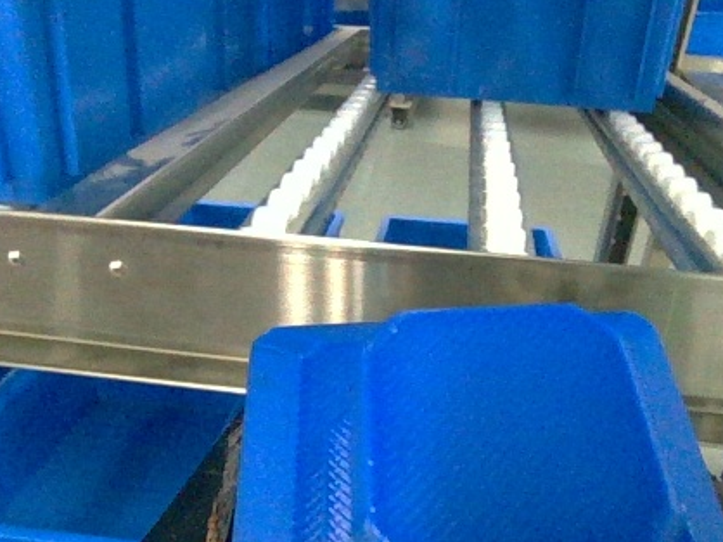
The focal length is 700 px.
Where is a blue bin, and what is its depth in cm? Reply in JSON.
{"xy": [478, 487], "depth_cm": 6.2}
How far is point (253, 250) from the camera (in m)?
0.35
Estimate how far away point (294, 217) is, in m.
0.46
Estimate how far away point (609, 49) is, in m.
0.74
